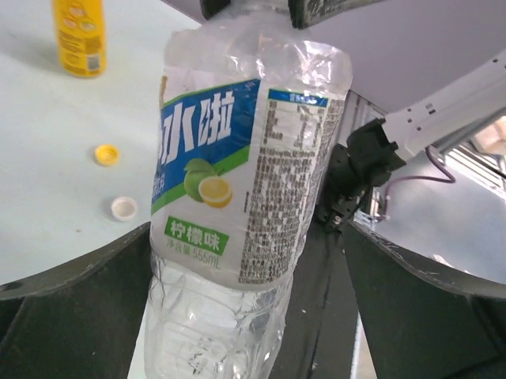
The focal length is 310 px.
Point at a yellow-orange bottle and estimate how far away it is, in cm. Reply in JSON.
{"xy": [80, 20], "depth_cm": 42.0}
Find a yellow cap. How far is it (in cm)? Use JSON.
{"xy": [106, 153], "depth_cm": 44.3}
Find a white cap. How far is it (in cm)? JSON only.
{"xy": [123, 207], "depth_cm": 41.8}
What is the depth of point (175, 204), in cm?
10.7
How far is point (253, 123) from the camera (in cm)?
9.3
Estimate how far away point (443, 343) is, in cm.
7.5
